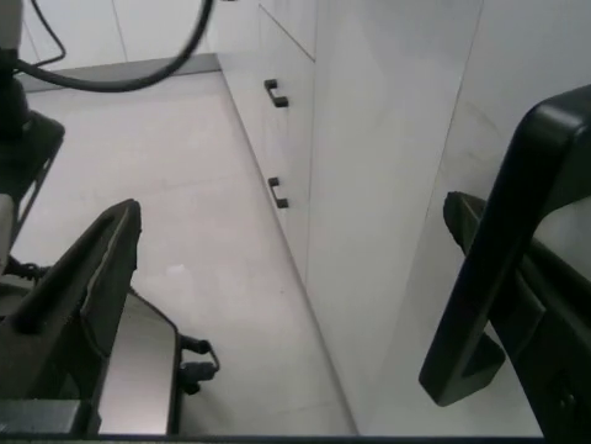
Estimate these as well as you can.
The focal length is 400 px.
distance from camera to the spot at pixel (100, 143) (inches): 58.9
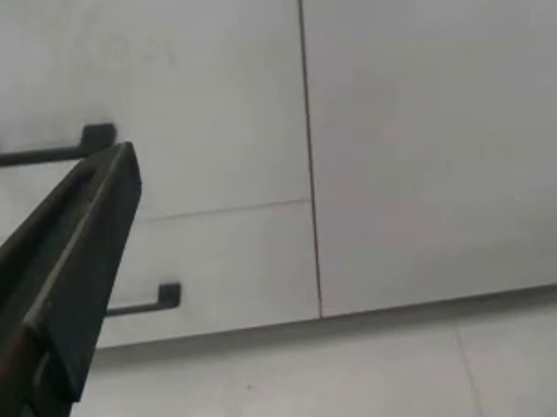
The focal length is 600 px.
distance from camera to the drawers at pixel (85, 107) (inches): 16.6
